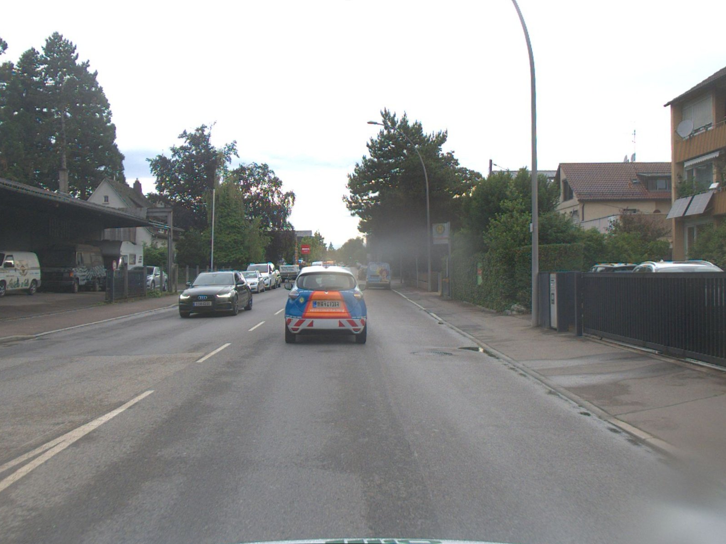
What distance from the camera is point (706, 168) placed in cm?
3543

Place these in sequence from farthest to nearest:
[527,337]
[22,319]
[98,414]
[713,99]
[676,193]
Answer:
[676,193] → [713,99] → [22,319] → [527,337] → [98,414]

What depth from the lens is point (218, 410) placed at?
7.80 metres

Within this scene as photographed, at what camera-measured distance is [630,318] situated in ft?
44.3

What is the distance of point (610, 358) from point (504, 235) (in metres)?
11.4

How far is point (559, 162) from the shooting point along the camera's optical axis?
66.5 meters

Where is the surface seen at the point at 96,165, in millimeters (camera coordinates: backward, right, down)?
(-78256, -28679, -10981)

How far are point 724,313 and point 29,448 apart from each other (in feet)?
29.1

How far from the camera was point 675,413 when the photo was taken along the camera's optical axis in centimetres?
767

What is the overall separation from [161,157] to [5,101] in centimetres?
1819

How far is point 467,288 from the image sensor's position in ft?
101

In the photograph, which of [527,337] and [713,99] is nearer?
[527,337]

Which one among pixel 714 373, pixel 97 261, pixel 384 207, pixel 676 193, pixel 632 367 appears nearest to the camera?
pixel 714 373

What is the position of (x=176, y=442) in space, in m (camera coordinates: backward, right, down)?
(-6.37, -1.63, 1.42)

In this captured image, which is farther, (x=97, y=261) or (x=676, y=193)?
(x=97, y=261)

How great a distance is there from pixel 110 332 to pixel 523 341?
10466 mm

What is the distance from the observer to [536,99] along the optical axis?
18.6m

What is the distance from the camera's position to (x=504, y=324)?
1930 centimetres

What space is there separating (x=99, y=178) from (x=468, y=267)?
49.7 metres

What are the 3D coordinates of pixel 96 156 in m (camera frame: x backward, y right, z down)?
(-68.95, -25.33, -10.44)

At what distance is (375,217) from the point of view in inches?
2165

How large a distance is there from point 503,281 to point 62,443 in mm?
18329
